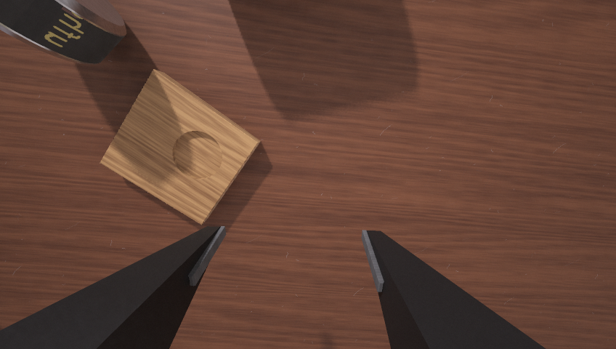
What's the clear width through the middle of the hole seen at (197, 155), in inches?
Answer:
1.5
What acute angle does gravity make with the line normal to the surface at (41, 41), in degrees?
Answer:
63
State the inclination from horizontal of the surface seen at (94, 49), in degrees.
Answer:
88
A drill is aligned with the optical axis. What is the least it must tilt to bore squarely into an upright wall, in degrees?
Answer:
77
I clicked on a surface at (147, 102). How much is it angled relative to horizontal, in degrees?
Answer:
0
